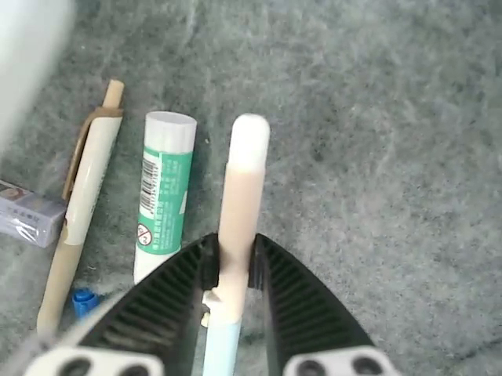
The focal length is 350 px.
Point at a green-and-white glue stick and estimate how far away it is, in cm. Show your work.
Location: (161, 193)
Edge pixels: (140, 196), (186, 200)
Size in pixels = sqrt((186 - 140)^2 + (200 - 196)^2) = 46 px
Actual size: about 1.9 cm
Depth = focal length * actual size / size in pixels = 350 * 1.9 / 46 = 14.5 cm
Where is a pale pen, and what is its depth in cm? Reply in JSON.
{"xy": [242, 173], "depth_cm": 11.7}
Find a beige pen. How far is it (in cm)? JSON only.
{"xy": [83, 199], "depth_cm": 15.6}
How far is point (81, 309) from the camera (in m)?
0.18
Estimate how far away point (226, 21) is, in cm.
13.9
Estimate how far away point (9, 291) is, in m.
0.19
